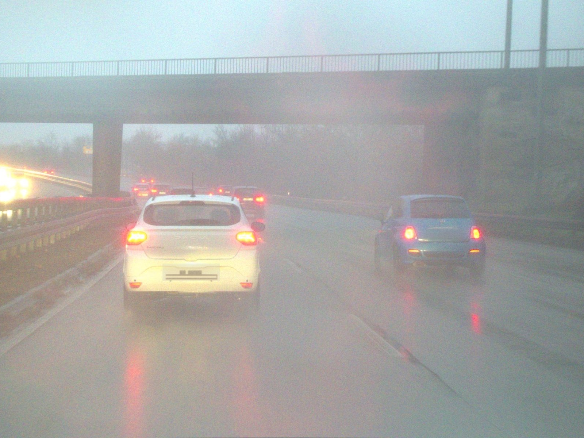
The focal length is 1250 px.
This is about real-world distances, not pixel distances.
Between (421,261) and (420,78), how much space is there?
1167 inches

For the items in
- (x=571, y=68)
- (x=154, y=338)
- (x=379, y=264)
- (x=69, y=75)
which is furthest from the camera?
(x=571, y=68)

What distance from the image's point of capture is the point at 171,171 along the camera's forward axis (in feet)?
47.6

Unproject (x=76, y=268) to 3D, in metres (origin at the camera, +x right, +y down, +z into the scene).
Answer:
(-2.49, 0.57, 14.46)

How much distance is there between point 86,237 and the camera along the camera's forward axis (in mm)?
14383

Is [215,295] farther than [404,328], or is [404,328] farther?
[404,328]

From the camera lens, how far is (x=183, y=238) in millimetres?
14515

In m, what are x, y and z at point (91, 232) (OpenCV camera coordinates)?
(-2.30, 0.16, 14.33)

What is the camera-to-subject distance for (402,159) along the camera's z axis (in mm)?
21387

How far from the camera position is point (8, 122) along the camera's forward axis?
12.4 meters

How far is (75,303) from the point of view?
14373 mm

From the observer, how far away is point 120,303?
569 inches

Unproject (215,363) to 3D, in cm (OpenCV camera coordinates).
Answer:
(-88, 166, 1441)

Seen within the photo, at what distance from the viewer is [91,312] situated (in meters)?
14.5

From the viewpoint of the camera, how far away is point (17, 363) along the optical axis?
12.5m

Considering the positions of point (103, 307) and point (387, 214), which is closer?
point (103, 307)

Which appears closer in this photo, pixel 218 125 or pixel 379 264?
pixel 218 125

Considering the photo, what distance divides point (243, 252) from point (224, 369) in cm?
137

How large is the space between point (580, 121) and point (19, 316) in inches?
1472

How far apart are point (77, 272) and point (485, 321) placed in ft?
29.3

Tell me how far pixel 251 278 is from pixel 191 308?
0.79 m

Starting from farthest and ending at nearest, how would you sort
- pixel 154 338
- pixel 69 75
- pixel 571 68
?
pixel 571 68, pixel 154 338, pixel 69 75

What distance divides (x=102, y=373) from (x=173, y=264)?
1501mm
